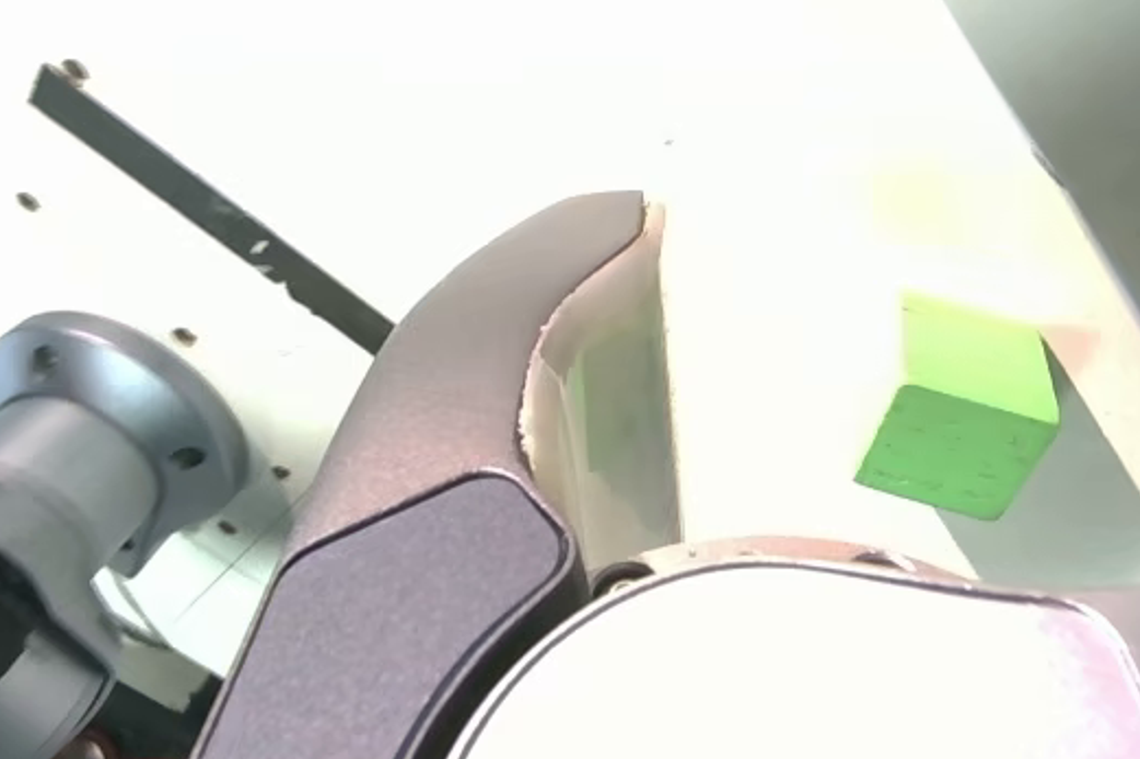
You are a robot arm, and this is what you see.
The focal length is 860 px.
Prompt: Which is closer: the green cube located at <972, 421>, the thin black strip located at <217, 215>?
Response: the green cube

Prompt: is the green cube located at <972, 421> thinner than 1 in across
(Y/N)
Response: N

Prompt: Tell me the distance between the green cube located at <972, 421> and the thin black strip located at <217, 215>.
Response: 23.5 cm

